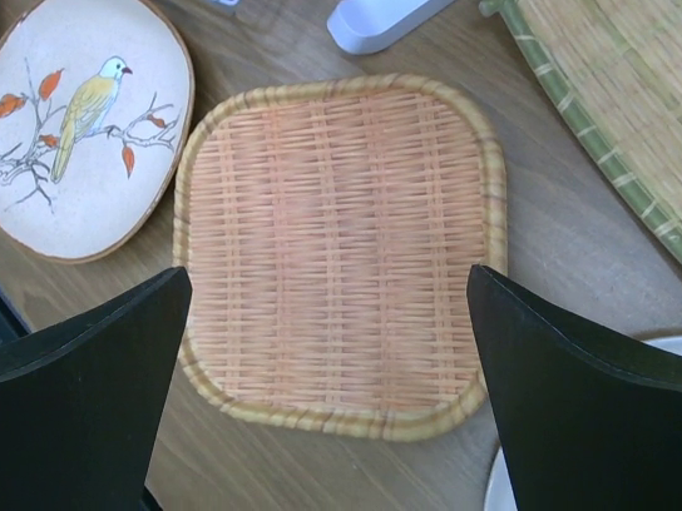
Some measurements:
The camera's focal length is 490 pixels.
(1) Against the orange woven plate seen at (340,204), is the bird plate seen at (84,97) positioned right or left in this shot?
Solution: left
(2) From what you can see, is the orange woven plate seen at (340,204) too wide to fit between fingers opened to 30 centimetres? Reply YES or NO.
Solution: NO
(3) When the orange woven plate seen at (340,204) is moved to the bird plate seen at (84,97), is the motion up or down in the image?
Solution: up
